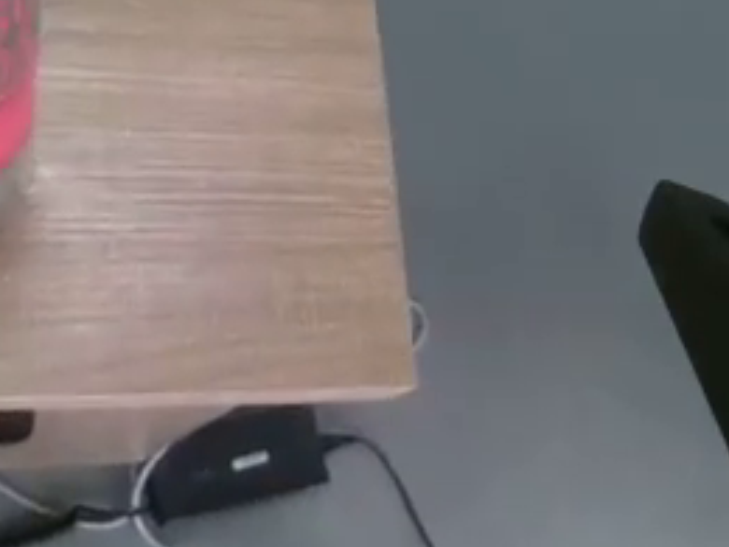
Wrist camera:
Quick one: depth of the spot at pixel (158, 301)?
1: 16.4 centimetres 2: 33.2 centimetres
2

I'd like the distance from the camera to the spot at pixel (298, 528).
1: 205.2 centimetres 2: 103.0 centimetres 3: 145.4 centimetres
2

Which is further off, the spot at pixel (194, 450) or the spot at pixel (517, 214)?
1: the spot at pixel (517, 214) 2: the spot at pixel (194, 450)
1

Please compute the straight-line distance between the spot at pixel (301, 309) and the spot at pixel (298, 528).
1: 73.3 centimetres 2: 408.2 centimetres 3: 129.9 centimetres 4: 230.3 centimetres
1

